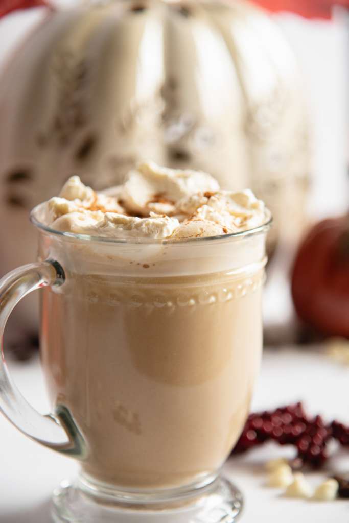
Which of the two, the mug rim near 144,241 or the surface at 275,442, is further from the camera? Answer in a sentence. Given the mug rim near 144,241 and the surface at 275,442, the farther one from the lens is the surface at 275,442.
Estimate the distance that separates the whipped cream near 155,207 and the beige drink near 155,371. (Unit: cm) Answer in a sentence. Measured point to point, the whipped cream near 155,207 and the beige drink near 155,371 are 6.2 cm apart.
Please report the distance between the lens and the surface at 153,183. (Unit: cm) Answer in a sentence. The distance between the camera and the surface at 153,183 comes out to 45.4 cm.
Give me the range from the camera to the beige drink near 155,371. (Unit: cm) Answer in a sentence. The beige drink near 155,371 is at a depth of 42.4 cm.
Find the depth of the surface at 119,440. (Unit: cm) Tell me briefly. The camera depth at the surface at 119,440 is 43.4 cm.
